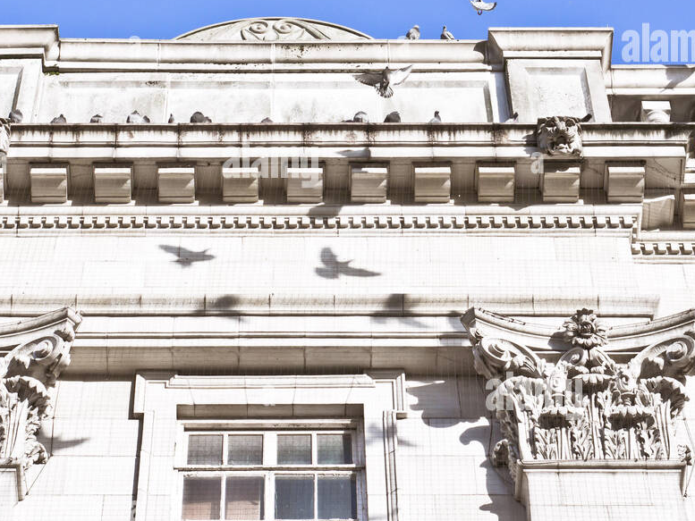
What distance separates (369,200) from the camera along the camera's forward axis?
20.9 meters

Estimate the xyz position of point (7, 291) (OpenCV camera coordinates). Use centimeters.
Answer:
(-370, 34, 1988)

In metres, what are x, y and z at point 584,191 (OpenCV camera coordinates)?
(2.69, -0.78, 20.98)

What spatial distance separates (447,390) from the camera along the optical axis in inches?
749

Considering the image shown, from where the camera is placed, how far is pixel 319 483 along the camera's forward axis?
60.3ft

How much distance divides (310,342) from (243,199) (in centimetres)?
239

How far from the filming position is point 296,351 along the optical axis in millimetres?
19188

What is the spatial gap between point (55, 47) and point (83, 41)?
36 cm

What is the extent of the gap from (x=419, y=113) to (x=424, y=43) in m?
1.08

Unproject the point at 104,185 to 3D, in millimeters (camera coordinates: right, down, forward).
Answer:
(-2756, -850, 20714)

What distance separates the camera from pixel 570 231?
20685mm

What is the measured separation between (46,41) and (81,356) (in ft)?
16.7

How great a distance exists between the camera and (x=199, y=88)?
2239 cm

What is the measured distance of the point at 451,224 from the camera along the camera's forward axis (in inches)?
815

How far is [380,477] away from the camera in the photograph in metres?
18.1

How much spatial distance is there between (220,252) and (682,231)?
209 inches

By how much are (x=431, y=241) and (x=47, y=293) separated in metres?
4.31

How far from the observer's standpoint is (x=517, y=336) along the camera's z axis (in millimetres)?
19028

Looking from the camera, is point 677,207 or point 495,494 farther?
point 677,207
